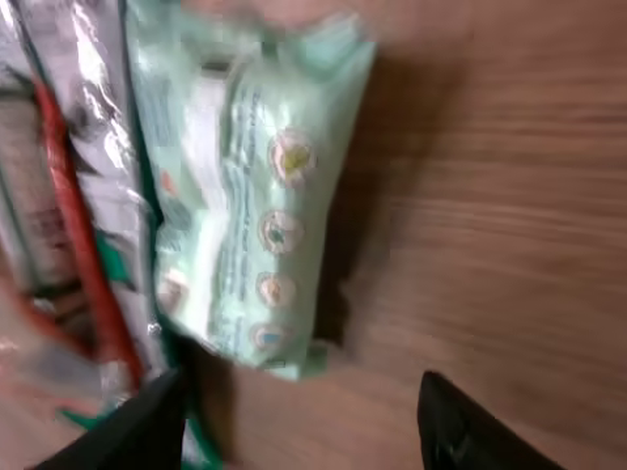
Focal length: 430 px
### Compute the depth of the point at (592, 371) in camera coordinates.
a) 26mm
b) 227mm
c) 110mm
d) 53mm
c

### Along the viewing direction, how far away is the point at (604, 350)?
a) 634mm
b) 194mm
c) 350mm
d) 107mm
d

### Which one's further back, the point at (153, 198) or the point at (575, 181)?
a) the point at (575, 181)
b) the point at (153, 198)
b

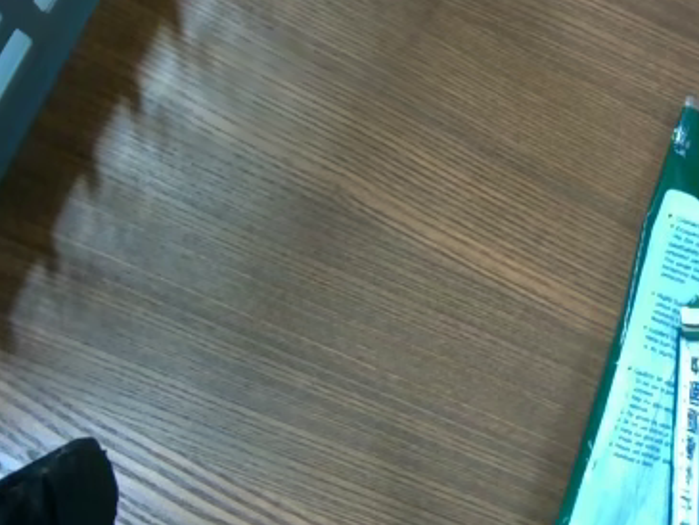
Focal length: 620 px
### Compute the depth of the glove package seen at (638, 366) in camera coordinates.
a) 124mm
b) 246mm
b

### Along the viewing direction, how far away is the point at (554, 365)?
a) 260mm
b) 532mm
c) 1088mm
a

